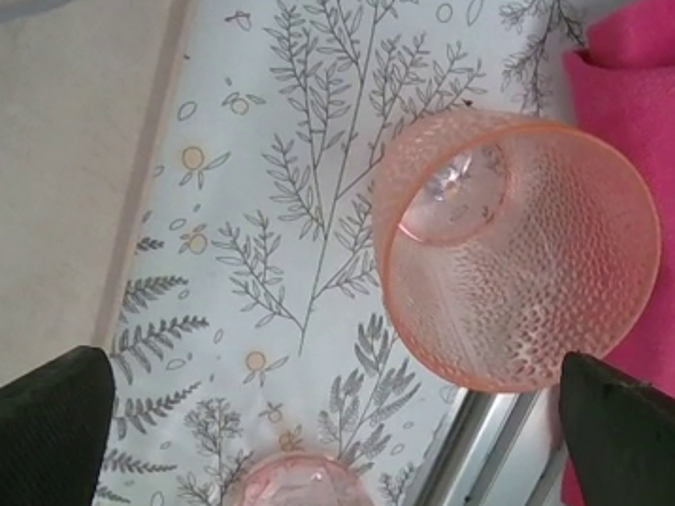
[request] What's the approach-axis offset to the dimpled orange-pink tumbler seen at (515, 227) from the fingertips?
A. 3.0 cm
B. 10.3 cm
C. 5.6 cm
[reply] B
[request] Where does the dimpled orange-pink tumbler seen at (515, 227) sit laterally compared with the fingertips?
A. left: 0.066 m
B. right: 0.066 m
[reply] B
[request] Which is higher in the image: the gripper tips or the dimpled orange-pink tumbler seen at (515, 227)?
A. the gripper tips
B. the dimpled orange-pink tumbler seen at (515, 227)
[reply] B
